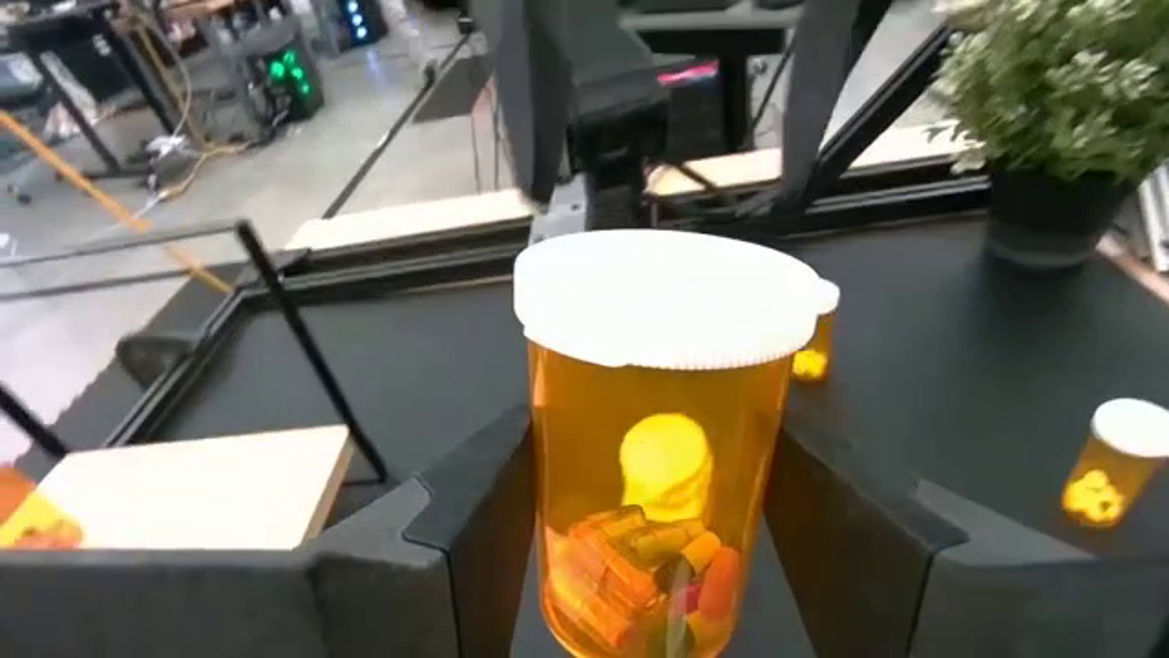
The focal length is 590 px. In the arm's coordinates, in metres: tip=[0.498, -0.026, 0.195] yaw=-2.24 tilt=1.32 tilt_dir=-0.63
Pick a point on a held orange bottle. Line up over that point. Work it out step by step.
Held orange bottle: at (662, 468)
Spot straight below the gripper: (644, 438)
Offset right in the image ≈ 0.003 m
Offset up in the image ≈ -0.023 m
Image right, in the arm's axes = (cos(yaw), sin(yaw)) = (cos(-2.24), sin(-2.24)) = (-0.620, -0.784)
Image up, in the arm's axes = (-sin(yaw), cos(yaw)) = (0.784, -0.620)
Move = offset right × image right + offset up × image up = 0.003 × (-0.620, -0.784) + (-0.023) × (0.784, -0.620) = (-0.020, 0.012) m
Goal = tip + move = (0.498, -0.026) + (-0.020, 0.012) = (0.478, -0.014) m
Length of the move = √((-0.020)² + 0.012²) = 0.023 m
Lined up before the move (within 0.02 m)? 0.023 ≥ 0.02, so no
